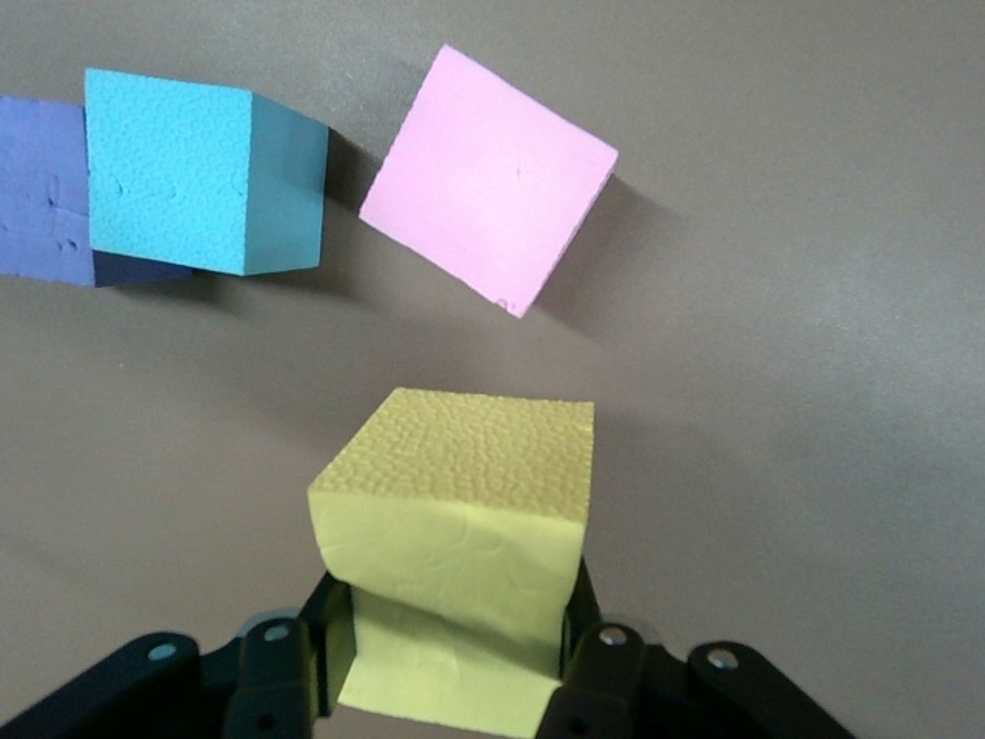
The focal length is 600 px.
Query: Turn the photo upside down with a half-turn. Is the purple block @ <48, 193> then to the right or left of the yellow block @ <462, 539>?
Result: right
Query: Suppose the wrist-camera picture is spun 180 degrees. Of the purple block @ <48, 193> or the yellow block @ <462, 539>, which ends up closer to the image's bottom?
Result: the purple block
Query: If you're looking at the pink block @ <490, 177> in the image and want to look at the blue block @ <200, 177> next, which way do you shift your gaze, right or left?
Result: left
Query: If the purple block @ <48, 193> is ranked as less distant from the camera than the yellow block @ <462, 539>, is that ranking correct or wrong?
Result: wrong
Query: If a depth image from this camera shows near things brighter, would the yellow block @ <462, 539> appear brighter than the pink block @ <490, 177>?
Result: yes
Query: In the image, which direction should the blue block @ <200, 177> be nudged to increase its distance from the pink block @ <490, 177>, right or left?
Result: left
